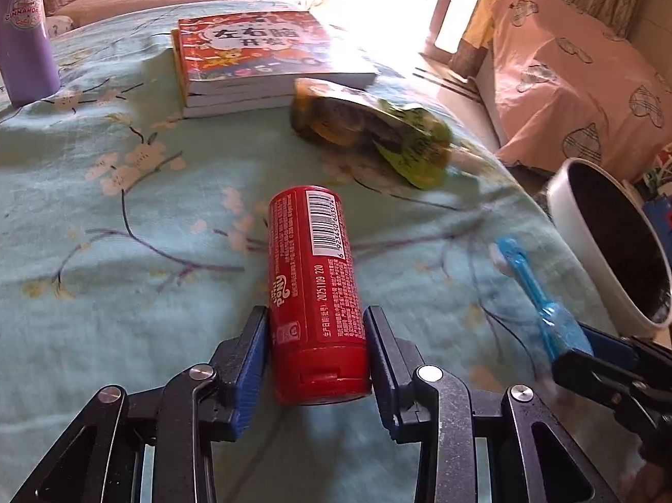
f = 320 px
Is the gripper opening of 0.02 metres too narrow to fit around the red tube? Yes or no?
Yes.
which way does the red tube move in the image to get to the book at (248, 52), up or down?
Up.
With respect to the book, where is the red tube in depth from the camera: closer or farther?
Closer.
